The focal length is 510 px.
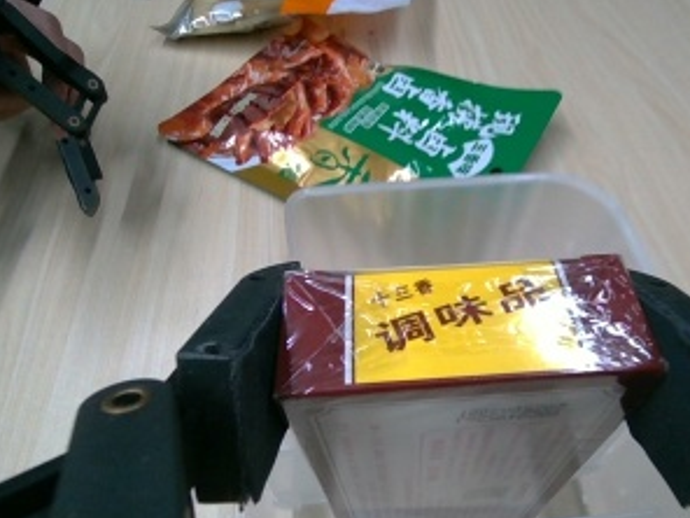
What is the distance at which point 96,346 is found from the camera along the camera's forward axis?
0.27 meters

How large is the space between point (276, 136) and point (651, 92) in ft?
0.92

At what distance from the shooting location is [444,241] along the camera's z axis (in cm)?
21.2

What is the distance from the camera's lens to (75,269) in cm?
30.0

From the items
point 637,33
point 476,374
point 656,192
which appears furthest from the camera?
point 637,33

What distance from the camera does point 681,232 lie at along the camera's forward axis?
0.929ft

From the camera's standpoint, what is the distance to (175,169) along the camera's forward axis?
34.3cm

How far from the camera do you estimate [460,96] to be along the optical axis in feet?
1.14

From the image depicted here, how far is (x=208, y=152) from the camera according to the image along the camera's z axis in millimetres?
342

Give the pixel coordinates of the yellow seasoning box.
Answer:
(467, 327)

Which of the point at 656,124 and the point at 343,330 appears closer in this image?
the point at 343,330

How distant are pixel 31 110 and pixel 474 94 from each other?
0.32 metres

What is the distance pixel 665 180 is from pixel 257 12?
321mm

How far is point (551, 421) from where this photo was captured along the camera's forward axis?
7.4 cm

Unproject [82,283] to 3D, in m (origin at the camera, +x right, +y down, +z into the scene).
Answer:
(-0.142, 0.013, 0.293)

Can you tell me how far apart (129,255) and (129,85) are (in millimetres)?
166

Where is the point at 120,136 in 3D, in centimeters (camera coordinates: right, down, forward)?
(-15.2, -8.4, 36.5)

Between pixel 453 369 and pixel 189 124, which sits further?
pixel 189 124
